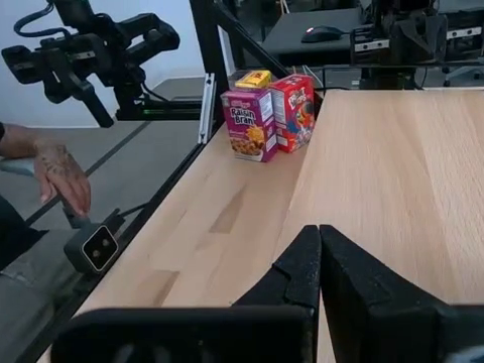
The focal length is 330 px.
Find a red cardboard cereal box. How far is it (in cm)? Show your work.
Location: (291, 90)
Edges: (290, 76), (299, 146)
Span in pixels = √((299 - 290)² + (146 - 76)²) = 71 px
Real span ≈ 12.7 cm
Distance = focal length · real span / span in pixels = 330 · 12.7 / 71 = 59.0 cm
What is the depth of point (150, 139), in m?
2.795
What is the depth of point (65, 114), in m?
3.043
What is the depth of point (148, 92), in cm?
81.9
